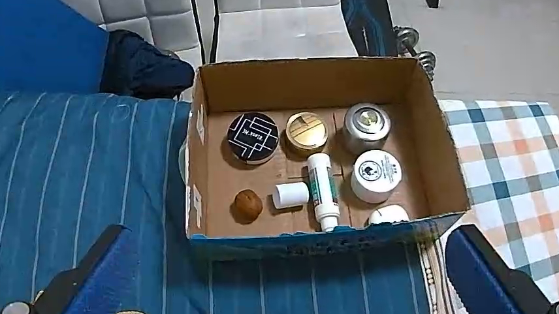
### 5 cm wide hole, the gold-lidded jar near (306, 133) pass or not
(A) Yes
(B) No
(B) No

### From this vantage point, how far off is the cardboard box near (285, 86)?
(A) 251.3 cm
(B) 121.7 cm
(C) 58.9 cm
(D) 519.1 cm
(C) 58.9 cm

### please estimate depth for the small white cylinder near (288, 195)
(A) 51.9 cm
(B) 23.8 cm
(A) 51.9 cm

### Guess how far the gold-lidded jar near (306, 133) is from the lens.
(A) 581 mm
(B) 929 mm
(A) 581 mm

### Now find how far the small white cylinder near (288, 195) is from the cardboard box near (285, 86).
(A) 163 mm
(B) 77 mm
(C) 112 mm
(A) 163 mm

